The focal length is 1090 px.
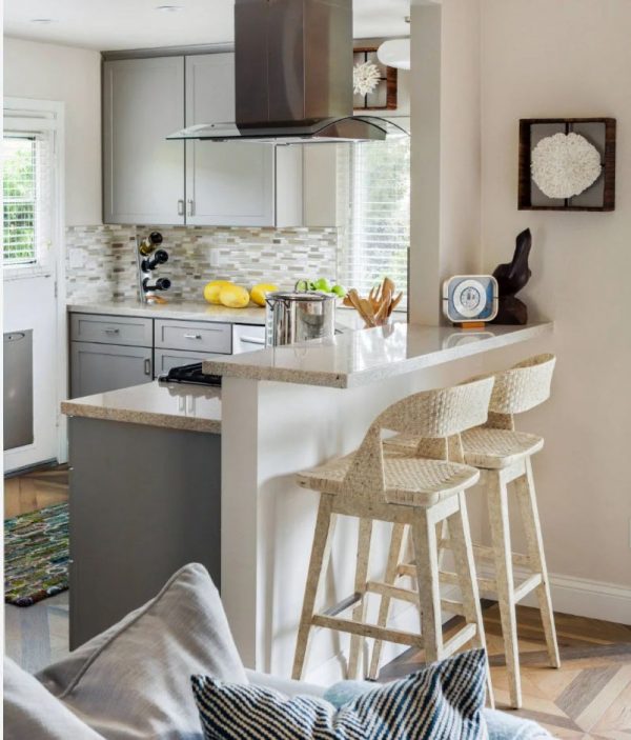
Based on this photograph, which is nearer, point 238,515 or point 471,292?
point 238,515

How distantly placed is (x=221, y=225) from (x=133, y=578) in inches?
130

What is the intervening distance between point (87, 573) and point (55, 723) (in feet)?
7.21

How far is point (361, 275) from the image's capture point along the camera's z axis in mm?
6219

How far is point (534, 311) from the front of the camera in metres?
4.08

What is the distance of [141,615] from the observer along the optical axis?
161 cm

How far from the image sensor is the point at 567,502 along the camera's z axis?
4121mm

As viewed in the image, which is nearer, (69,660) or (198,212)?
(69,660)

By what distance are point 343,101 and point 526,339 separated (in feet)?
3.91

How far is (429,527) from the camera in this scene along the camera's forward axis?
9.40 ft

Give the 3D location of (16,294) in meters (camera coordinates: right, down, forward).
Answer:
(-1.67, -0.42, 6.09)

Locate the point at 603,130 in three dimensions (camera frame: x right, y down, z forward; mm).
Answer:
(1016, -847, 3854)

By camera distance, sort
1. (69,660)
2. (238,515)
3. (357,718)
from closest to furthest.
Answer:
1. (357,718)
2. (69,660)
3. (238,515)

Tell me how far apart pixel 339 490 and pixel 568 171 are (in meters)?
1.60

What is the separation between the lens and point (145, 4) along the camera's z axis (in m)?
5.00

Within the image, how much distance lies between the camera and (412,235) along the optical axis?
3.91 m

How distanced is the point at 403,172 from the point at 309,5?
81.4 inches

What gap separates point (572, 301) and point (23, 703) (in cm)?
312

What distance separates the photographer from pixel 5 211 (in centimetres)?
562

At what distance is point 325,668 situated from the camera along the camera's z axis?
3316mm

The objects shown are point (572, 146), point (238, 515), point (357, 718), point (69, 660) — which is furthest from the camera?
point (572, 146)

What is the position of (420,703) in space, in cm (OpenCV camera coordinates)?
(13, 40, 132)

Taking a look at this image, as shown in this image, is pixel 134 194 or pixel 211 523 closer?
pixel 211 523
